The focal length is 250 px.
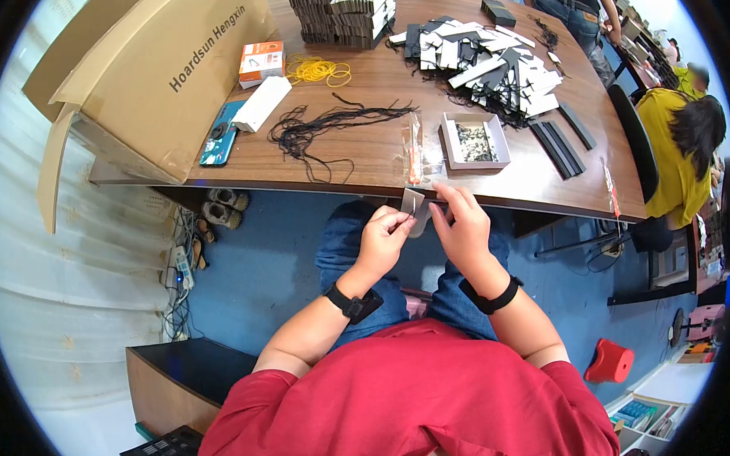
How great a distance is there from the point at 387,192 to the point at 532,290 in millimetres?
1119

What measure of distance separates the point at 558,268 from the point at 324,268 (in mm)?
1222

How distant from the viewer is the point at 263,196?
4.010 ft

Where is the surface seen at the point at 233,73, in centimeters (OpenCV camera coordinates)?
(-30.3, -35.3, 43.8)

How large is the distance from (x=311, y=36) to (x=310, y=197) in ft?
2.680

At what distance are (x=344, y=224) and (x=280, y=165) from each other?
20.2 centimetres

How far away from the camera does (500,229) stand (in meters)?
1.123

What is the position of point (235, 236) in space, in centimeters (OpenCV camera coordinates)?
(-66.0, 5.1, 116.3)

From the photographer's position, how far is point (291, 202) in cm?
120.0

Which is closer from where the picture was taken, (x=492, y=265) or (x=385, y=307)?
(x=492, y=265)

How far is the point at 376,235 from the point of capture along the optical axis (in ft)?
1.216

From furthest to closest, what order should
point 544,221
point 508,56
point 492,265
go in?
point 544,221
point 508,56
point 492,265

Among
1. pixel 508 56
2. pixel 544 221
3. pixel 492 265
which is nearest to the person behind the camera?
pixel 492 265

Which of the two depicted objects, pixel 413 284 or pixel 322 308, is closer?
pixel 322 308

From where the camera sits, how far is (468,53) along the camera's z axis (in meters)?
0.394

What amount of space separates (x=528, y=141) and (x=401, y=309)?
0.442m

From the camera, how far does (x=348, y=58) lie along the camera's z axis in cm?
46.4

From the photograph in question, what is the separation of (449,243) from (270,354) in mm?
308

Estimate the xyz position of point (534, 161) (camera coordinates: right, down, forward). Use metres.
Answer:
(0.314, -0.117, 0.375)

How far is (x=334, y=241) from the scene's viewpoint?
20.75 inches

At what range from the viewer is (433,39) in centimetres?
42.1

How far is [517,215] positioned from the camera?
105.1 cm
